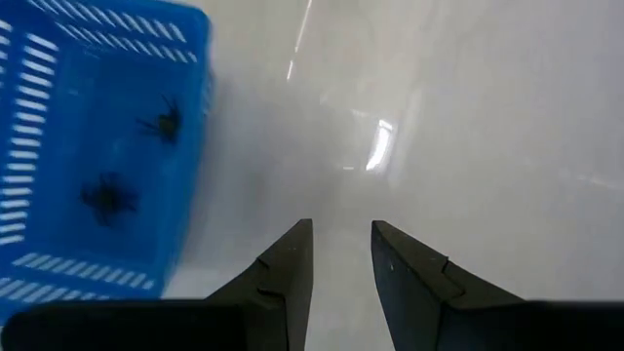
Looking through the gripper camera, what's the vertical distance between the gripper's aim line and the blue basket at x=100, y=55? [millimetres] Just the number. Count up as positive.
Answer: +61
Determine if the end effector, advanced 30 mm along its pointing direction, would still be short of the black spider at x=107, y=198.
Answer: yep
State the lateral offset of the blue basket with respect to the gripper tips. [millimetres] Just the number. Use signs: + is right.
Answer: -138
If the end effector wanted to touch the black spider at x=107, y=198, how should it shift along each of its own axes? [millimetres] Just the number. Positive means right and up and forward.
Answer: (-138, -22, +80)
